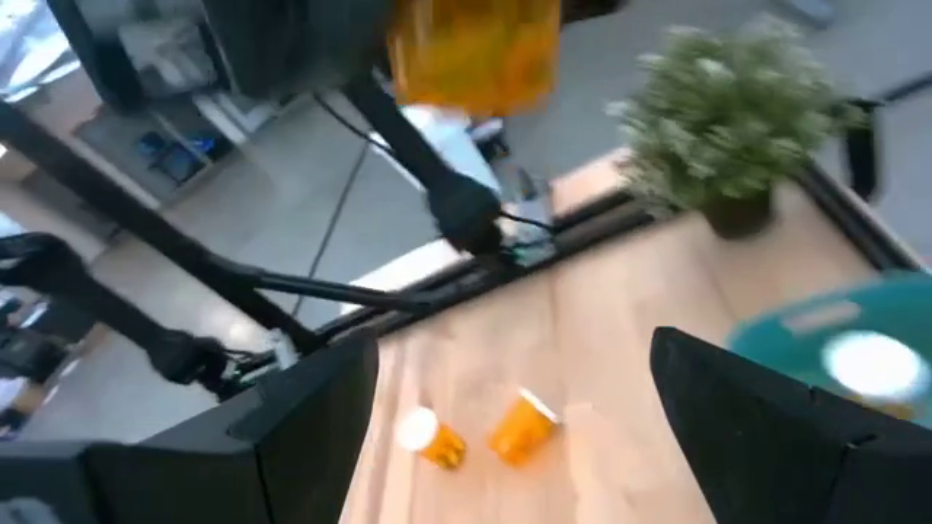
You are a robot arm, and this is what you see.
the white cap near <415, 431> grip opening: 4.7 cm.
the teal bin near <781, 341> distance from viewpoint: 36.1 cm.
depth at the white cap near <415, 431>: 49.4 cm.
